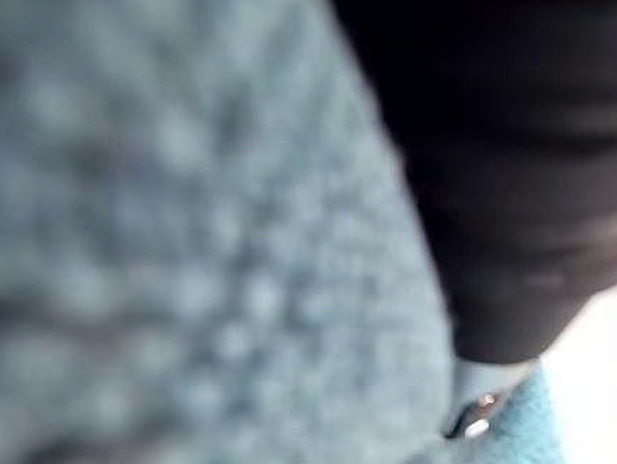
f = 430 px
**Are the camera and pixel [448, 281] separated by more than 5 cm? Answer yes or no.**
Yes

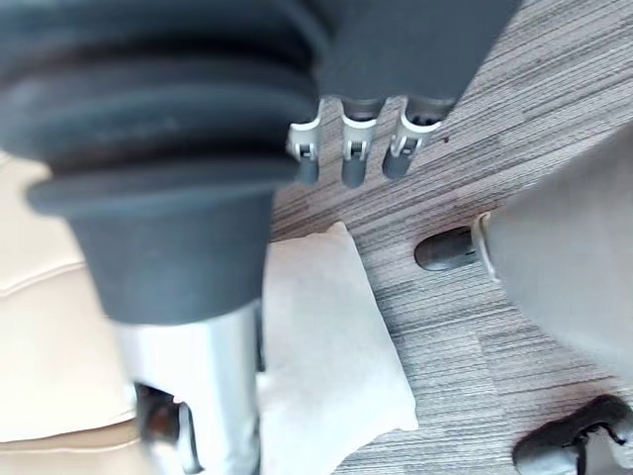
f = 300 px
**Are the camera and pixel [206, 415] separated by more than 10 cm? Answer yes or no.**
No

